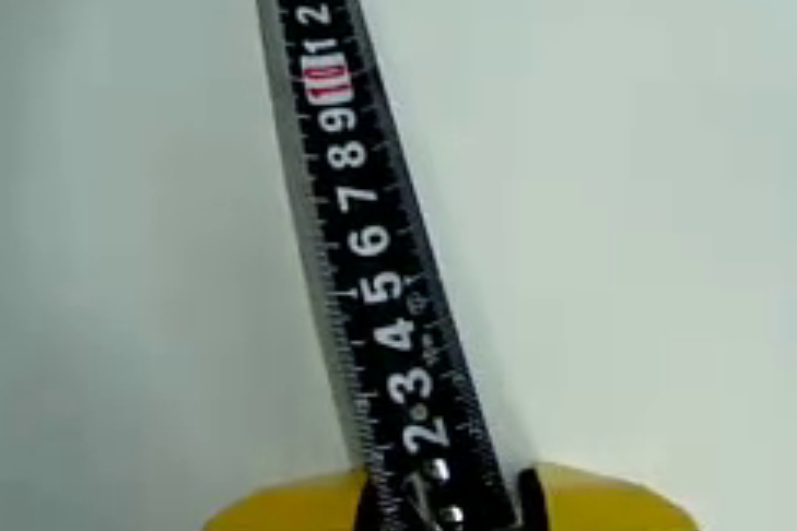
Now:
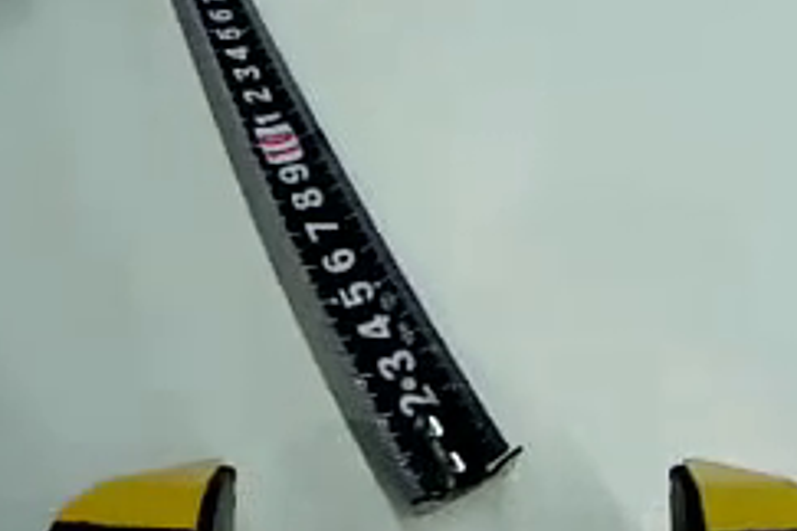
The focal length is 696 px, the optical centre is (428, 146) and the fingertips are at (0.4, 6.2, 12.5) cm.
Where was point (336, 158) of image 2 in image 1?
[388, 108]
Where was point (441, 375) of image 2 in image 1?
[458, 410]
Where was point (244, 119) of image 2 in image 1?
[290, 44]
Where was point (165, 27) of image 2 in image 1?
out of view
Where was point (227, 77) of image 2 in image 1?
out of view
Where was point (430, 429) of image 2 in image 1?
[433, 474]
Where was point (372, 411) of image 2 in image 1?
[369, 438]
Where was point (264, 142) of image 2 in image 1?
[308, 76]
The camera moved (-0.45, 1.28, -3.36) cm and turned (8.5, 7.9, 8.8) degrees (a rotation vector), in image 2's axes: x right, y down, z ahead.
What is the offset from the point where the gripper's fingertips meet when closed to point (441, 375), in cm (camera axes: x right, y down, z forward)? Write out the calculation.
Same point in image 1: (458, 410)
Lens distortion: small
With the camera's turn undone = (458, 410) rotated by (-8.5, -7.9, -8.8) degrees = (412, 535)
Disparity in y = 535 - 375 = 160 px
Pixels from centre = 535 - 146 = 389 px
Depth = (focal length · move down - pixels from centre · move ahead) / disparity = (696 · 1.28 - 389 · (-3.36)) / 160 = (890.88 - (-1307.04)) / 160 = 2197.92 / 160 = 13.7 cm
Right of the camera ≈ 0.3 cm
Down from the camera ≈ 4.7 cm
From the fingertips = (right, down, depth) - fingertips = (0.3, 4.7, 13.7) - (0.4, 6.2, 12.5) = (-0.1, -1.5, 1.2) cm
Between the fingers? maybe
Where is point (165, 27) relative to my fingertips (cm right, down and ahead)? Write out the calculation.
Same point in image 1: out of view, so can't triangulate
Estimated depth ≈ 23.3 cm
Right of the camera ≈ -9.4 cm
Down from the camera ≈ -4.2 cm
From the fingertips = (right, down, depth) - fingertips = (-9.4, -4.2, 23.3) - (0.4, 6.2, 12.5) = (-9.8, -10.4, 10.8) cm
Between the fingers? no
